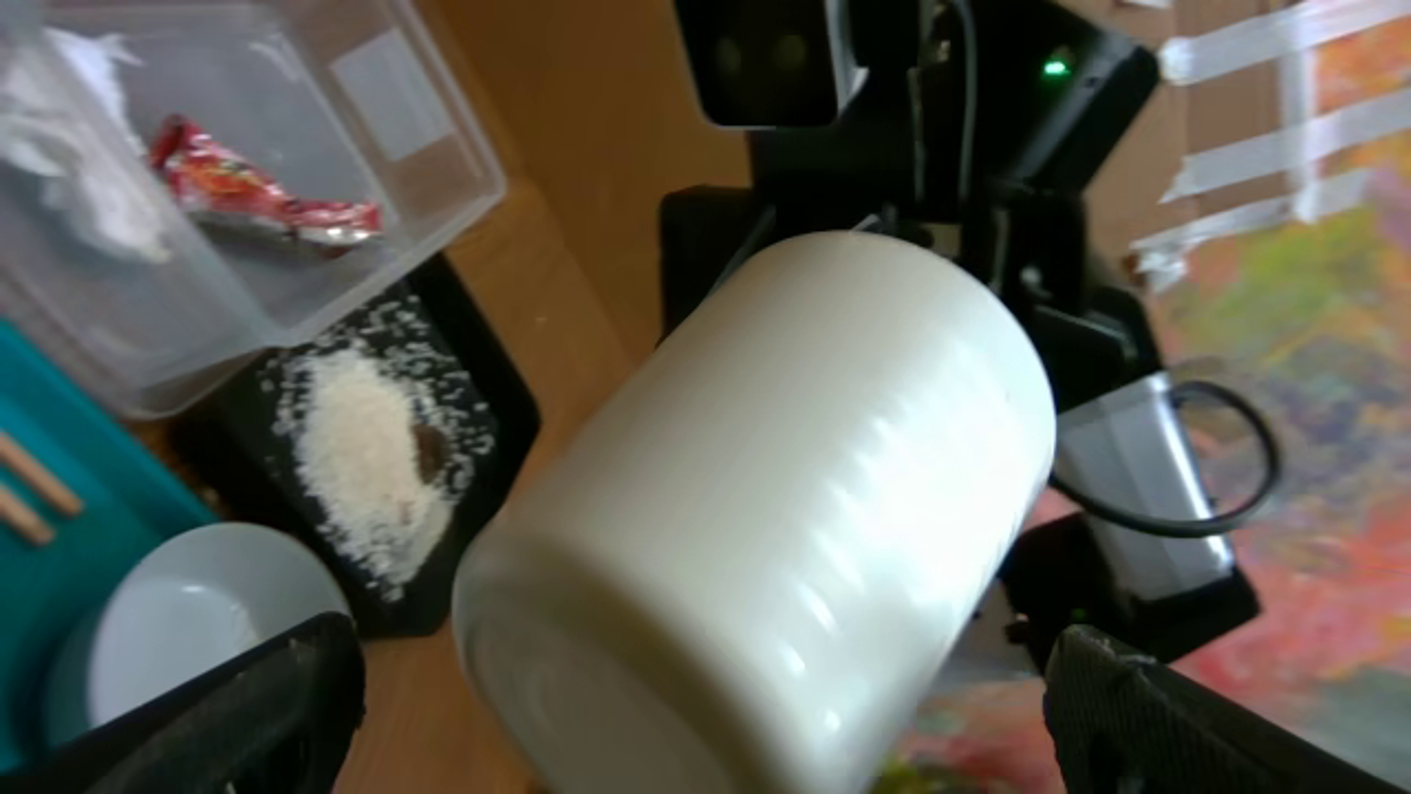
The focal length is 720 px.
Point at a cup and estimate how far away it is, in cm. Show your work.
Pixel: (759, 486)
Endpoints: (617, 393), (926, 689)
Apparent span = sqrt((926 - 617)^2 + (689 - 393)^2) = 428 px
True span: about 6.4 cm
Depth = focal length * true span / apparent span = 720 * 6.4 / 428 = 10.8 cm
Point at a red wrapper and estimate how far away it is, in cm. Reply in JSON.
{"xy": [252, 188], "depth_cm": 43.1}
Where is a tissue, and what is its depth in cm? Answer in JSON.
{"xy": [65, 111], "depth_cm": 30.0}
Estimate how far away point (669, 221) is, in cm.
21.8
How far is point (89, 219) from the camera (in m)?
0.331
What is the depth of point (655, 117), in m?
0.832
